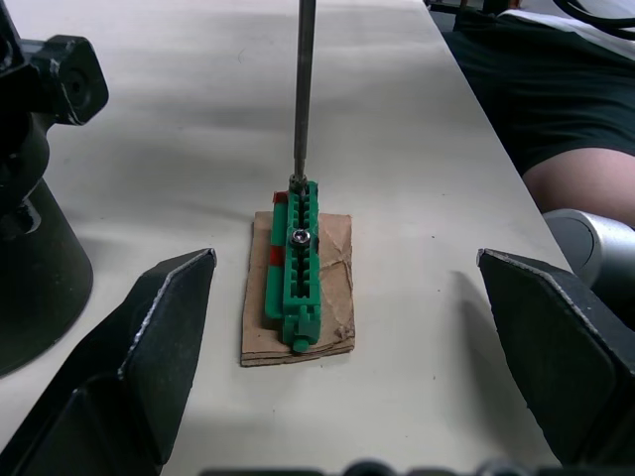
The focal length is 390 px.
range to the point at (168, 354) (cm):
6.7
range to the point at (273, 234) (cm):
10.7
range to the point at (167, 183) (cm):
13.4
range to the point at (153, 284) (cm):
7.2
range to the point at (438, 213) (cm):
12.7
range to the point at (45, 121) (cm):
7.4
